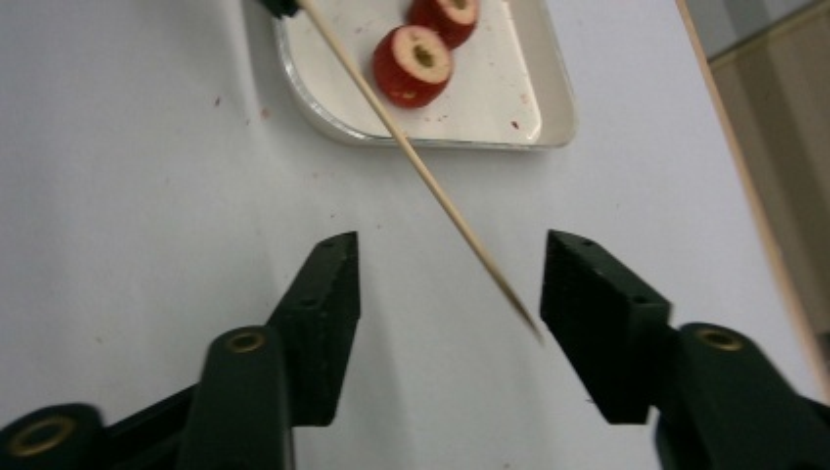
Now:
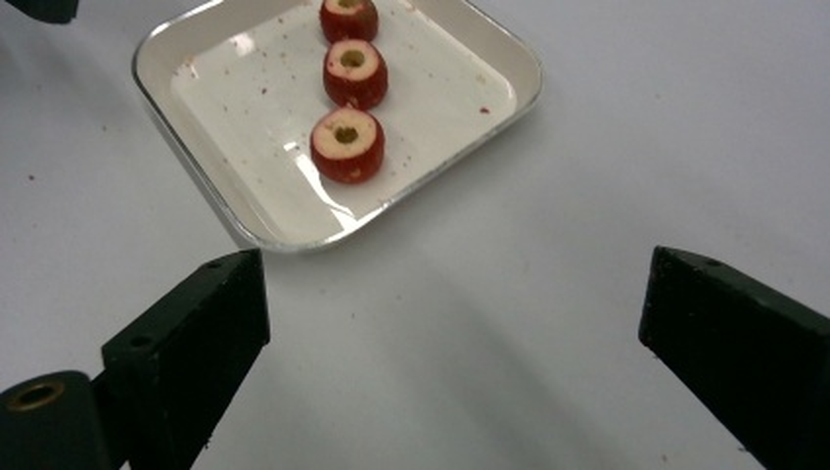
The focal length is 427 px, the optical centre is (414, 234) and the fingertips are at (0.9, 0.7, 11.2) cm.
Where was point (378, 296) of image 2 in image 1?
[363, 213]
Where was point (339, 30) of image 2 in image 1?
out of view
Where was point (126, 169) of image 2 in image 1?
out of view
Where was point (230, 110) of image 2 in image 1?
out of view
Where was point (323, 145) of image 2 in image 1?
[401, 50]
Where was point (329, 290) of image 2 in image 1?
[322, 179]
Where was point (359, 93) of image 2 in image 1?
[443, 30]
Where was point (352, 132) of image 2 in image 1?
[428, 58]
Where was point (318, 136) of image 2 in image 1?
[400, 36]
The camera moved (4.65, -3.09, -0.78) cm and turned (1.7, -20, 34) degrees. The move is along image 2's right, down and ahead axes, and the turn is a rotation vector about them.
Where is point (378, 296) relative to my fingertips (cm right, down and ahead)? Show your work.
Match in image 1: (363, 213)
Lens distortion: small
With the camera's turn undone = (363, 213) rotated by (-1.7, 20, -34) degrees = (506, 214)
Disparity in x = 506 - 378 = 128 px
Pixels from centre = 506 - 414 = 92 px
Depth = (focal length * move right - pixels from centre * move ahead) / disparity = (427 * 4.65 - 92 * (-0.78)) / 128 = (1985.55 - (-71.76)) / 128 = 2057.31 / 128 = 16.1 cm
Right of the camera = (x - centre x) * depth / focal length = (378 - 414) * 16.1 / 427 = -1.4 cm
Down from the camera = (y - centre y) * depth / focal length = (296 - 234) * 16.1 / 427 = 2.3 cm
From the fingertips = (right, down, depth) - fingertips = (-1.4, 2.3, 16.1) - (0.9, 0.7, 11.2) = (-2.3, 1.6, 4.9) cm
Would closing now pinch that exact spot? no
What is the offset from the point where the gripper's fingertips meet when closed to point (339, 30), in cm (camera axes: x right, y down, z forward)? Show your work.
Match in image 1: out of view, so can't triangulate
Depth by eye ~ 20.7 cm
Right of the camera = (x - centre x) * depth / focal length = (339 - 414) * 20.7 / 427 = -3.6 cm
Down from the camera = (y - centre y) * depth / focal length = (30 - 234) * 20.7 / 427 = -9.9 cm
From the fingertips = (right, down, depth) - fingertips = (-3.6, -9.9, 20.7) - (0.9, 0.7, 11.2) = (-4.5, -10.6, 9.5) cm
Would closing now pinch that exact spot? no
